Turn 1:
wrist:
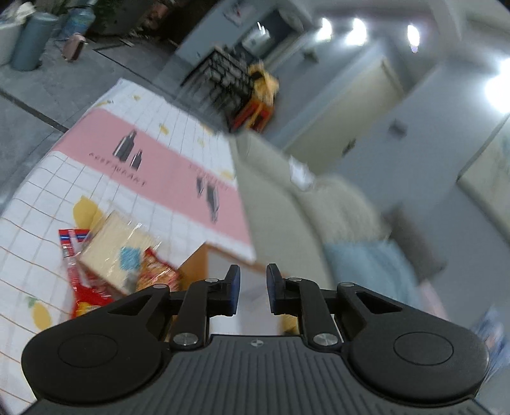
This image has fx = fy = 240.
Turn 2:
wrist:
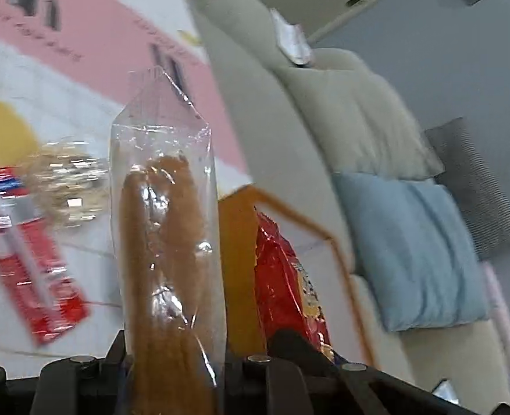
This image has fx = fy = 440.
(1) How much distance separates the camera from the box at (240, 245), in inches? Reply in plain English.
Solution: Approximately 15.0in.
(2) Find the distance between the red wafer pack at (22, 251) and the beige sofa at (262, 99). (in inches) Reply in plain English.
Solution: Just about 32.5in.
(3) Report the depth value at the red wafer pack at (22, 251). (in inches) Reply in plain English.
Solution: 10.7in or so.
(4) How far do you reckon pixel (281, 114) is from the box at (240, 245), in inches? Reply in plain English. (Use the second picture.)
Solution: Estimated: 29.9in.
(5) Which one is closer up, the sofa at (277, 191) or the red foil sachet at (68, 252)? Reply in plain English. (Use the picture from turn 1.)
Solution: the red foil sachet
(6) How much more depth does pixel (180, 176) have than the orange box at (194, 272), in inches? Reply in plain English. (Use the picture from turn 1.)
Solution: It's 11.8in deeper.
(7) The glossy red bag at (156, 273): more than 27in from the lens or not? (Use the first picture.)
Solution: Nope.
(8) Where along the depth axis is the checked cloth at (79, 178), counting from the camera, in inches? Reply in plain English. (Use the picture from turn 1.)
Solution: Roughly 14.7in from the viewpoint.
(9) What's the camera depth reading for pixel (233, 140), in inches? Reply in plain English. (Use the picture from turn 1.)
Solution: Close to 52.4in.
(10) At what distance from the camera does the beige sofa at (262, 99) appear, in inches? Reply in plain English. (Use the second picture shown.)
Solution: Looks like 40.3in.
